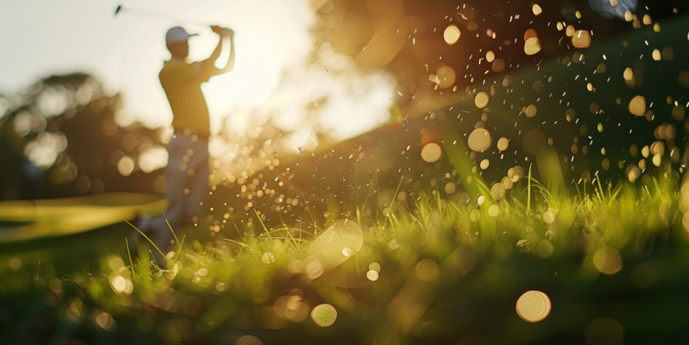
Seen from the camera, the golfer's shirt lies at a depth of 3.5 m.
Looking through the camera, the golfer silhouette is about 3.2 m away.
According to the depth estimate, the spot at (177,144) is 3.2 m from the camera.
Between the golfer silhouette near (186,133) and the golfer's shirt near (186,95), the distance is 0.4 m.
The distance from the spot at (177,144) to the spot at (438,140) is 2.5 m.
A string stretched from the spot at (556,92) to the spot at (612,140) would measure 0.2 m.
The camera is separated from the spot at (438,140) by 1.1 m.
